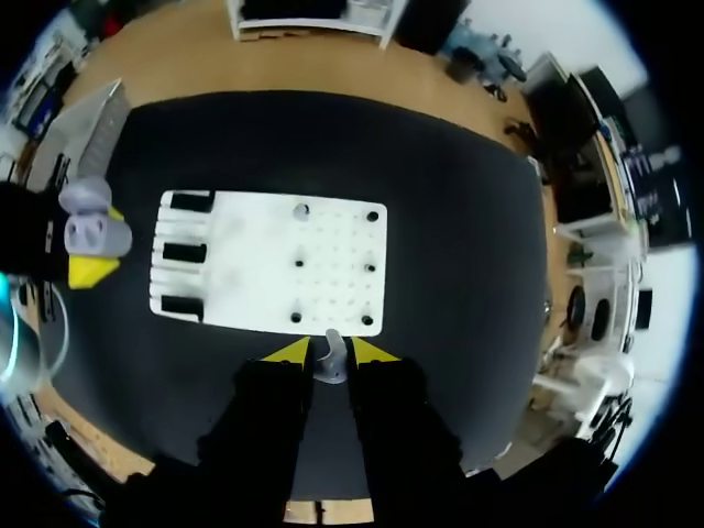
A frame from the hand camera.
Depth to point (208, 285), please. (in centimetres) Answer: 24.1 cm
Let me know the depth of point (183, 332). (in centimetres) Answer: 23.5 cm
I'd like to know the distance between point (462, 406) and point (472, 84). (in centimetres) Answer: 217.7 cm
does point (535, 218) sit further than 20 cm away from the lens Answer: yes
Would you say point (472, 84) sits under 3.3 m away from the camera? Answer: yes
